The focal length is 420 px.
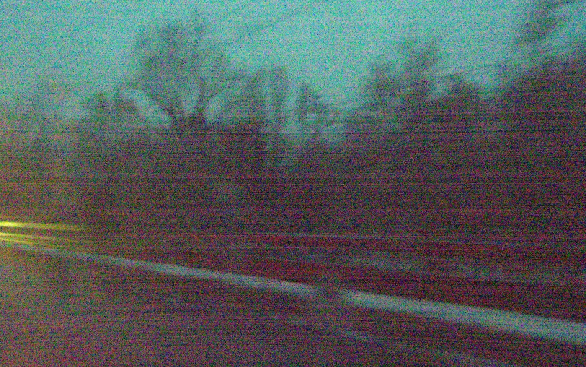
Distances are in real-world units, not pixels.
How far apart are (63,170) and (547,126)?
163 feet

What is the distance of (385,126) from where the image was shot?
4157 cm

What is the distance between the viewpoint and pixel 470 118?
44.3m

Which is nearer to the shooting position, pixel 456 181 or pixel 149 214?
pixel 149 214

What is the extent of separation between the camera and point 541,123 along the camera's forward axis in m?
29.2

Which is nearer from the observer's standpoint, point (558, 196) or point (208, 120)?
point (558, 196)

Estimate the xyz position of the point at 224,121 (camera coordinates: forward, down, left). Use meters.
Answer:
(42.62, -6.21, 7.09)

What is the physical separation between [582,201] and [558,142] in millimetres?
3671

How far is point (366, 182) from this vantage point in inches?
999

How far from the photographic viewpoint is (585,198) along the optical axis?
30631mm

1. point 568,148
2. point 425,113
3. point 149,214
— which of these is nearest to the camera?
point 568,148

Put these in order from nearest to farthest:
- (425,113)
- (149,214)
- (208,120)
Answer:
(149,214), (425,113), (208,120)

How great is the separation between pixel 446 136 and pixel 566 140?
9.14 metres

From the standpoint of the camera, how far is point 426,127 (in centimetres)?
3654

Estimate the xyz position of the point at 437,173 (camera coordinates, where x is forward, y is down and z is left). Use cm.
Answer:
(3578, -77, -1186)

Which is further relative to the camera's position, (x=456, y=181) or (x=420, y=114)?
(x=456, y=181)

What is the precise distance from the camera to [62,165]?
43.1m

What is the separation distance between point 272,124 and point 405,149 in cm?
1946

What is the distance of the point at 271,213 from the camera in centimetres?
4633

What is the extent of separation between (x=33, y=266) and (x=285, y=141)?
3523 centimetres

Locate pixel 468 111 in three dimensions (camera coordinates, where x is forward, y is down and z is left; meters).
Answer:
(46.25, -7.29, -18.30)

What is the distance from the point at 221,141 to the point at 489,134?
95.8 ft

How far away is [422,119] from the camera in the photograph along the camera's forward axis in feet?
118
